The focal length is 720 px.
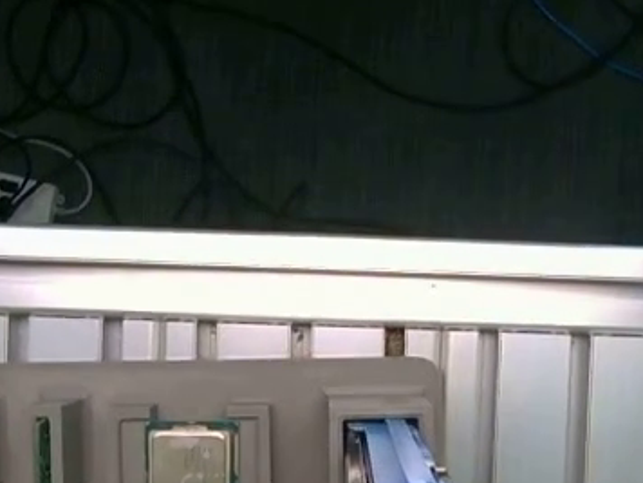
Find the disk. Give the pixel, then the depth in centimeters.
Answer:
(400, 476), 17.2 centimeters

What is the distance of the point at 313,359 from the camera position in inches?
11.64

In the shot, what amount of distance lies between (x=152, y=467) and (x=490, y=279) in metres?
0.159

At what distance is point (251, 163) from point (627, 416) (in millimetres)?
903

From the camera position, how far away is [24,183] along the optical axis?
1116mm

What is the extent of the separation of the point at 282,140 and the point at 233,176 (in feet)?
0.311

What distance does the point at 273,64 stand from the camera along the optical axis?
1155 millimetres

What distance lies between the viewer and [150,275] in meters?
0.305

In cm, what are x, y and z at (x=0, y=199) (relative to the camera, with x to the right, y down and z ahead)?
(-49.0, -6.1, 112.4)

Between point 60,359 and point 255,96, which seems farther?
point 255,96

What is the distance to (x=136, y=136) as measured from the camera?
115.3 centimetres

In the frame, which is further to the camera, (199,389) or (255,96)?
(255,96)

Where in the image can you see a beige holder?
[284, 395]

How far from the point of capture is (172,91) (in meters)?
1.157

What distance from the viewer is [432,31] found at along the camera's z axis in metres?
1.157

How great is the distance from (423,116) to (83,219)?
0.556 metres

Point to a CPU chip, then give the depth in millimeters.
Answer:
(192, 467), 277 millimeters

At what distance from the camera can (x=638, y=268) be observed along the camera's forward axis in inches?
11.83

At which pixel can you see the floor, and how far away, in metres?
(230, 42), 1.159 metres

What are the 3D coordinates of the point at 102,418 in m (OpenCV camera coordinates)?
(-0.089, 0.072, 0.288)
